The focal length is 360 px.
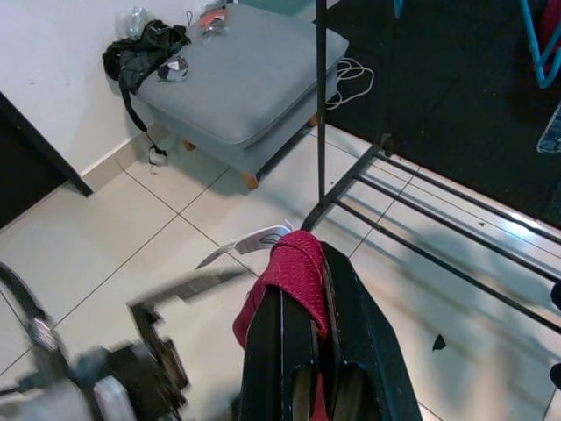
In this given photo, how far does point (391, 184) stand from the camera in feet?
3.62

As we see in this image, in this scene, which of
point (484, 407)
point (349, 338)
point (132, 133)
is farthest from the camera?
point (132, 133)

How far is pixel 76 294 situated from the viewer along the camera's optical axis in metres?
1.03

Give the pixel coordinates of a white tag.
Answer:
(250, 240)

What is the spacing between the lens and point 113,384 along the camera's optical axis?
0.23 m

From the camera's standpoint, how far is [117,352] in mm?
254

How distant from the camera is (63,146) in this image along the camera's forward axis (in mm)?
1099

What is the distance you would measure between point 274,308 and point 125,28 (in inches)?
47.66

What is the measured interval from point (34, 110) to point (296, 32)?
784 mm

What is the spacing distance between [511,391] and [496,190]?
534 mm

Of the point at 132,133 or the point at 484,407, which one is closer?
the point at 484,407

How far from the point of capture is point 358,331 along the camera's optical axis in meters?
0.07

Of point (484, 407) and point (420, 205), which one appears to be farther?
point (420, 205)

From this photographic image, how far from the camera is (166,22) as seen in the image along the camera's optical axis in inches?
44.37

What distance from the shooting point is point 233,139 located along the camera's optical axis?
0.89m

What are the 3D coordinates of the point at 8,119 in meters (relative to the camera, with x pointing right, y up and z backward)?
(-0.789, 0.250, -1.017)

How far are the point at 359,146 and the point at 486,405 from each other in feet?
2.65

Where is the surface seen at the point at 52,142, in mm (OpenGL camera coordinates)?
(-697, 194, -1070)
